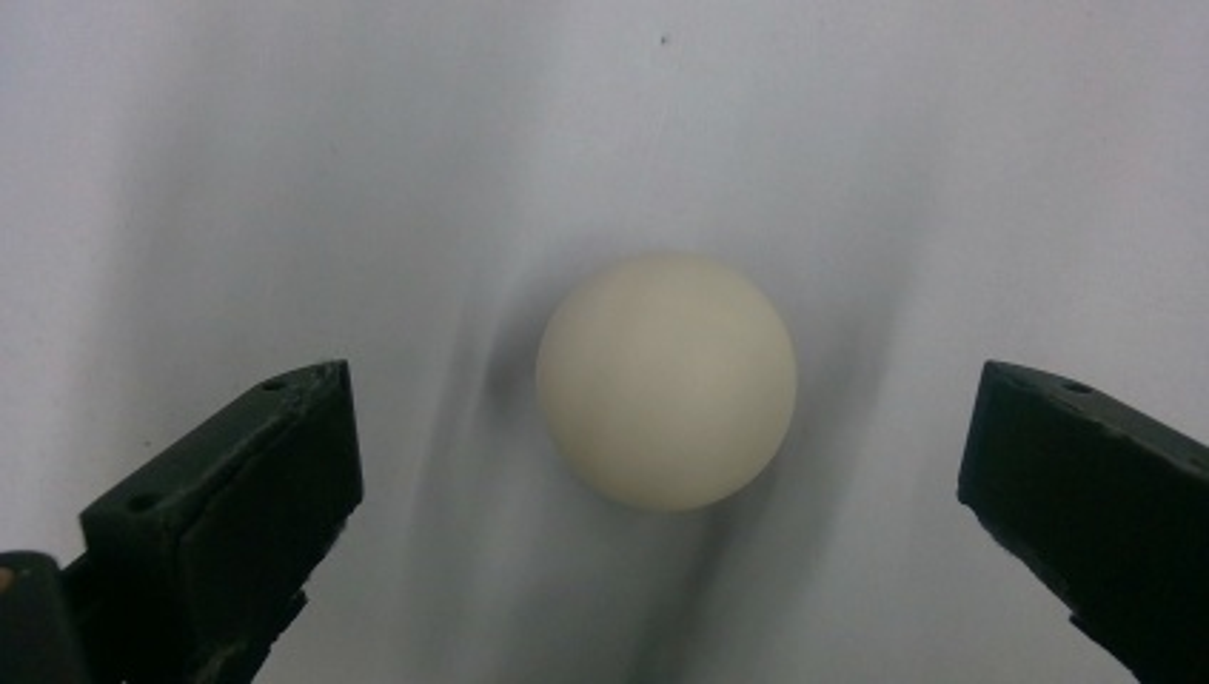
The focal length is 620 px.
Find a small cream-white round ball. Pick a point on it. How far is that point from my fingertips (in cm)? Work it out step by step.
Where the fingertips would meet: at (660, 377), depth ~ 11.2 cm
Small cream-white round ball: at (665, 383), depth ~ 7.8 cm
Ahead = object depth - fingertip depth = 7.8 - 11.2 = -3.4 cm
Right of the fingertips ~ -0.3 cm
Down from the fingertips ~ -0.1 cm
Total distance = sqrt(ahead**2 + right**2 + down**2) = sqrt((-3.4)**2 + (-0.3)**2 + (-0.1)**2) = 3.4 cm
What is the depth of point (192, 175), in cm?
11.5
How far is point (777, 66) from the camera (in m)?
0.110
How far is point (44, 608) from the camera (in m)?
0.045
